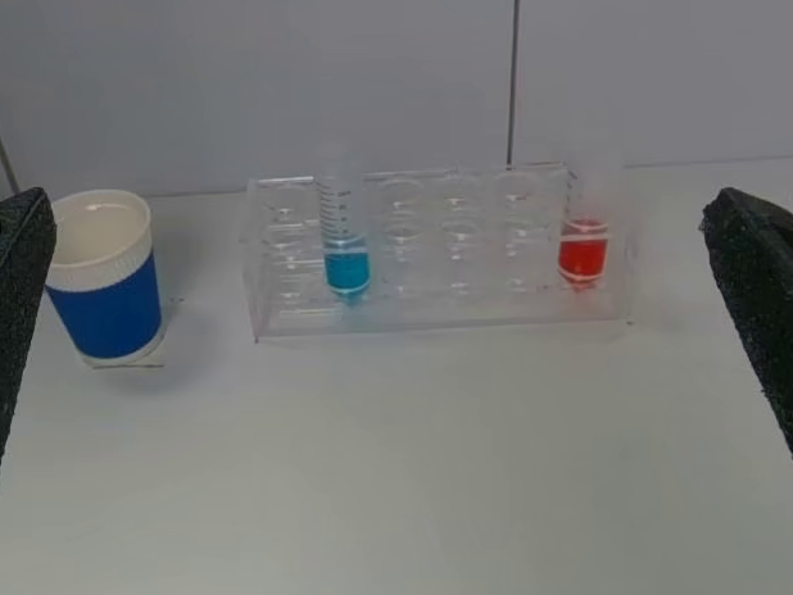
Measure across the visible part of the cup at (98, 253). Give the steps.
True size ≈ 11.2 cm
Edge pixels: (92, 191), (110, 365)
Apparent size = √((110 − 92)² + (365 − 191)²) = 175 px
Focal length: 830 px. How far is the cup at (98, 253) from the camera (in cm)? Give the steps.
Depth = focal length × true size ÷ apparent size = 830 × 11.2 ÷ 175 = 53.1 cm
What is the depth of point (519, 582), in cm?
38.7
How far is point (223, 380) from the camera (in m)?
0.514
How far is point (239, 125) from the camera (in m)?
0.660
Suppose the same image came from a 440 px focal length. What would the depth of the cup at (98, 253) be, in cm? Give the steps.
Depth = focal length × true size ÷ apparent size = 440 × 11.2 ÷ 175 = 28.2 cm
